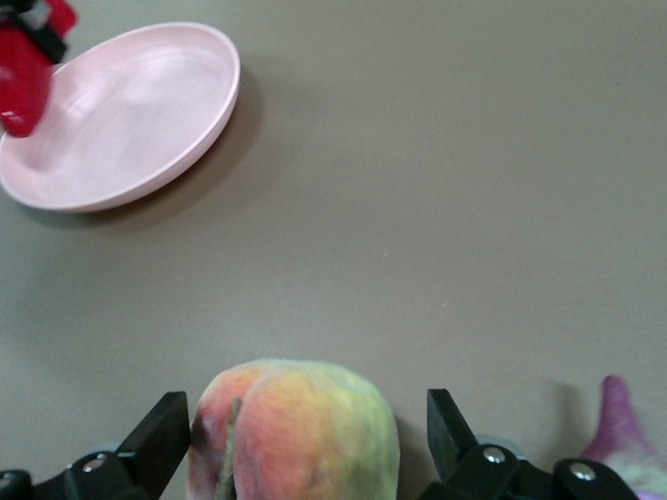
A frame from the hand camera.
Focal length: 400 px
How far does the point at (73, 151) lie from the point of view of this shot? A rough figure will do. -> In this image, the depth of the point at (73, 151) is roughly 13 inches.
Figure out the depth difference between the point at (34, 282) and the closer point at (327, 390)
A rough figure will do. -> The depth of the point at (34, 282) exceeds that of the point at (327, 390) by 5 inches.
Need depth of the point at (516, 290) from the camera. A rough figure will do. -> Measured from the camera, the point at (516, 290) is 8 inches away.
What's the camera's distance to the point at (6, 266)? A rough figure will do. -> In this image, the depth of the point at (6, 266) is roughly 11 inches.
is the point at (335, 311) closer than 6 inches to the camera -> No
Tell me how far into the scene the point at (189, 129) sits, measured from the camera. A rough figure will do. -> The camera's distance to the point at (189, 129) comes out to 12 inches.
How far is the point at (189, 129) from the point at (73, 151)? A rough figure will do. -> The real-world distance between the point at (189, 129) and the point at (73, 151) is approximately 4 inches.
